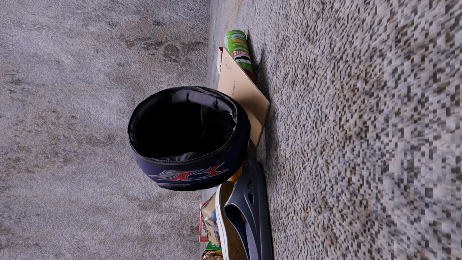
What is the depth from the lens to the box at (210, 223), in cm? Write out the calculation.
Opposite edges: (213, 193), (219, 247)
Physical size across the line of sight ≈ 16.3 cm
Size in the image = √((219 − 213)² + (247 − 193)²) = 54 px
Focal length ≈ 330 px
Depth = focal length × physical size / size in the image = 330 × 16.3 / 54 = 99.6 cm
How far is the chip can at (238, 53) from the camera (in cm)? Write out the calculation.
Opposite edges: (241, 30), (253, 82)
Physical size across the line of sight ≈ 15.0 cm
Size in the image = √((253 − 241)² + (82 − 30)²) = 53 px
Depth = focal length × physical size / size in the image = 330 × 15.0 / 53 = 93.4 cm
